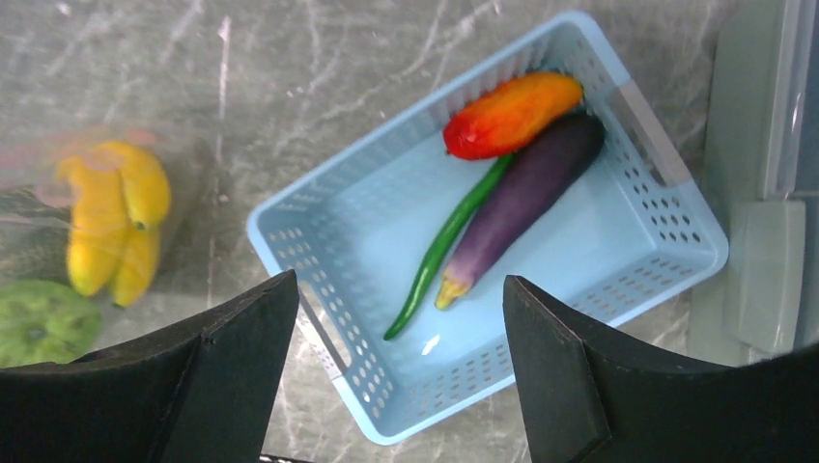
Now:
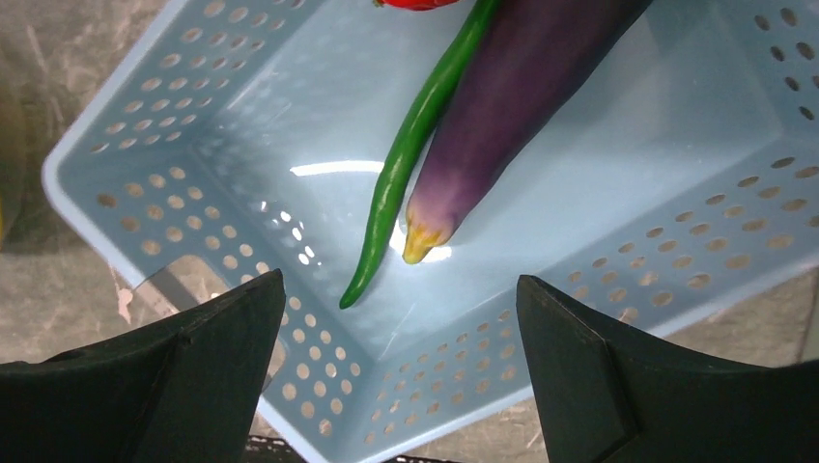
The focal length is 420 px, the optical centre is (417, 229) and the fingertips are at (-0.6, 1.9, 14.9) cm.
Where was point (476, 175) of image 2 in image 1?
[492, 250]
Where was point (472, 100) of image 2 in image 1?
[494, 208]
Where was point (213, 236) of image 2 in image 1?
[316, 274]
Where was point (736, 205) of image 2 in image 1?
[640, 283]
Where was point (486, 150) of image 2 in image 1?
[498, 237]
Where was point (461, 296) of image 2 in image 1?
[471, 335]
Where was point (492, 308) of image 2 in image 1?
[492, 343]
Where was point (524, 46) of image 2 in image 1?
[524, 184]
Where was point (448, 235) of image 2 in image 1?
[469, 289]
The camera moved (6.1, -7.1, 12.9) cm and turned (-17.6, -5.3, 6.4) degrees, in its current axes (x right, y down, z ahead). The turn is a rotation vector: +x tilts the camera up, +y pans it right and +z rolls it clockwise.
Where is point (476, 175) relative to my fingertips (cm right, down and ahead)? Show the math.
Match in image 1: (492, 250)
Lens distortion: small
Corrected for the turn = (492, 250) rotated by (17.6, 5.3, -6.4) degrees = (531, 106)
Shift in y = 106 - 175 = -69 px
Pixels from centre = 106 - 229 = -123 px
Depth = (focal length · move down - pixels from centre · move ahead) / shift = (420 · (-7.1) - (-123) · 12.9) / (-69) = (-2982 - (-1586.7)) / (-69) = -1395.3 / (-69) = 20.2 cm
Right of the camera = (x - centre x) · depth / focal length = (476 - 417) · 20.2 / 420 = 2.8 cm
Down from the camera = (y - centre y) · depth / focal length = (175 - 229) · 20.2 / 420 = -2.6 cm
From the fingertips = (right, down, depth) - fingertips = (2.8, -2.6, 20.2) - (-0.6, 1.9, 14.9) = (3.4, -4.5, 5.3) cm
Between the fingers? no
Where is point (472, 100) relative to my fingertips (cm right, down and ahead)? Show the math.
Match in image 1: (494, 208)
Lens distortion: small
Corrected for the turn = (494, 208) rotated by (17.6, 5.3, -6.4) degrees = (531, 58)
Shift in x = 531 - 472 = 59 px
Pixels from centre = 531 - 417 = 114 px
Depth = (focal length · move right - pixels from centre · move ahead) / shift = (420 · 6.1 - 114 · 12.9) / 59 = (2562 - 1470.6) / 59 = 1091.4 / 59 = 18.5 cm
Right of the camera = (x - centre x) · depth / focal length = (472 - 417) · 18.5 / 420 = 2.4 cm
Down from the camera = (y - centre y) · depth / focal length = (100 - 229) · 18.5 / 420 = -5.7 cm
From the fingertips = (right, down, depth) - fingertips = (2.4, -5.7, 18.5) - (-0.6, 1.9, 14.9) = (3.0, -7.6, 3.6) cm
Between the fingers? no
